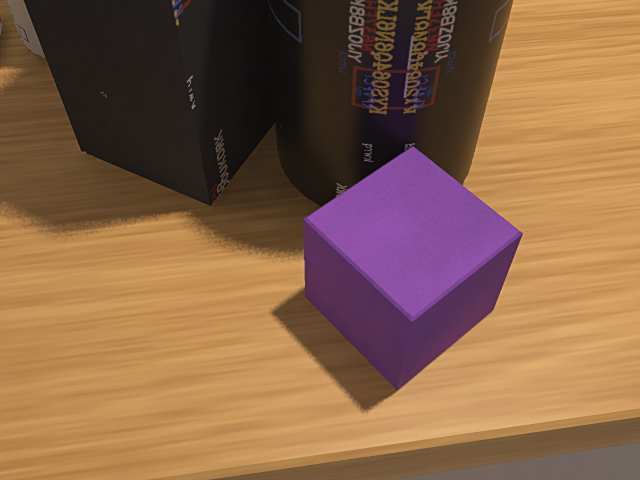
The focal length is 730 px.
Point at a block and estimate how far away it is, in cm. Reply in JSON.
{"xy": [406, 263], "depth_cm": 20.3}
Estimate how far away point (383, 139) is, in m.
0.228
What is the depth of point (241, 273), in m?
0.255
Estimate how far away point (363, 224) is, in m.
0.211
